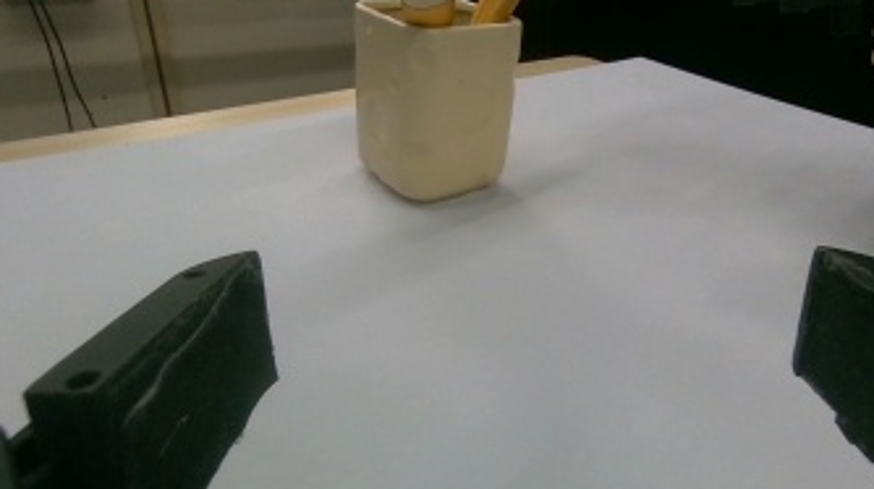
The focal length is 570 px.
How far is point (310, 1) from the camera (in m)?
1.54
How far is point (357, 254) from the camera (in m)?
0.31
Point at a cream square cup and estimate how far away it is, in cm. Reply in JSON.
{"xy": [435, 71], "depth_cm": 31.0}
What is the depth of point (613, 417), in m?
0.23
